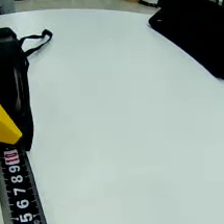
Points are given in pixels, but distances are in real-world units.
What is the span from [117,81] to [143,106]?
4.8 centimetres

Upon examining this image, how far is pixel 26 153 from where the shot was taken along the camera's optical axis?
14.6cm

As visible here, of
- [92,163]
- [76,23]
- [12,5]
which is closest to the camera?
[92,163]

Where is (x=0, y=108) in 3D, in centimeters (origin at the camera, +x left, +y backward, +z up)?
(6.6, -12.2, 0.4)

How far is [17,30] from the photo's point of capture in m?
0.354

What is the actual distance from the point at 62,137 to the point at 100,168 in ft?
0.138

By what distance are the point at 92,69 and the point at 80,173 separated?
0.512 ft

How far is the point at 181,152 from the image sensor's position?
20.4 centimetres

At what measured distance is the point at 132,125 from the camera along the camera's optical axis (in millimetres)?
214

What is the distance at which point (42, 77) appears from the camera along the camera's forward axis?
245 mm

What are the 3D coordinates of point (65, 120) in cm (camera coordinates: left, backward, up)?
(4.2, -19.9, -0.7)

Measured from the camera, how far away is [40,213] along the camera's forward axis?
0.115 m

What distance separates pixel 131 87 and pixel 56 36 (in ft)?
0.534

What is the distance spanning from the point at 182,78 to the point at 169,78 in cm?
3.0

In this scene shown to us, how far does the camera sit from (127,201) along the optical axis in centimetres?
15.1

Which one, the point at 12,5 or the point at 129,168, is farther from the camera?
the point at 12,5

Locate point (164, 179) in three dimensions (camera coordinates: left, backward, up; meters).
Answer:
(-0.045, -0.175, -0.052)

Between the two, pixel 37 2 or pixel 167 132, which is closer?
pixel 167 132

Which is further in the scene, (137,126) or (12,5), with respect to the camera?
(12,5)

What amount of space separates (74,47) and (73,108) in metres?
0.145

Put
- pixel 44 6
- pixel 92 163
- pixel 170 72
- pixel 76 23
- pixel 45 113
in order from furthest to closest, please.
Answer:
pixel 44 6 → pixel 76 23 → pixel 170 72 → pixel 45 113 → pixel 92 163

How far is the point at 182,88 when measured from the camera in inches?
11.83

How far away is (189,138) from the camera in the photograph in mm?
222
